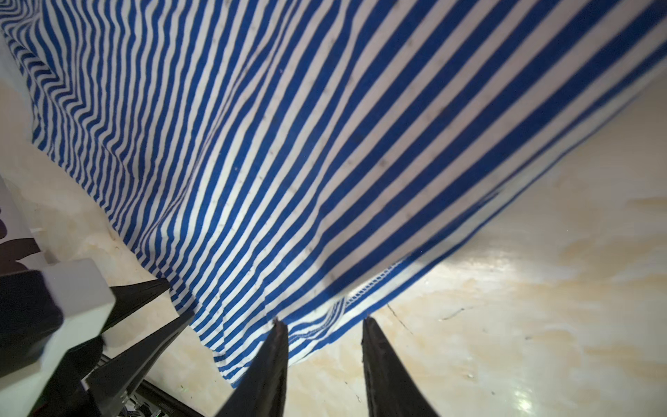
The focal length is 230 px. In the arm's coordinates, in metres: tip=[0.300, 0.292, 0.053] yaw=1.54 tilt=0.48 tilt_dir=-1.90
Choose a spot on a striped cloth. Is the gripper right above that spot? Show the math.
Striped cloth: at (295, 145)
Where the gripper would land: (355, 286)
Gap right in the image ≈ -0.037 m
Gap up in the image ≈ 0.066 m
Image right, in the arm's axes = (cos(yaw), sin(yaw)) = (cos(1.54), sin(1.54)) = (0.031, 1.000)
Image up, in the arm's axes = (-sin(yaw), cos(yaw)) = (-1.000, 0.031)
Move = gap right × image right + gap up × image up = -0.037 × (0.031, 1.000) + 0.066 × (-1.000, 0.031) = (-0.067, -0.035) m
Goal = tip + move = (0.300, 0.292) + (-0.067, -0.035) = (0.233, 0.257) m
Distance to move = √((-0.067)² + (-0.035)²) = 0.076 m
Lined up (within 0.02 m)? 0.076 ≥ 0.02, so no
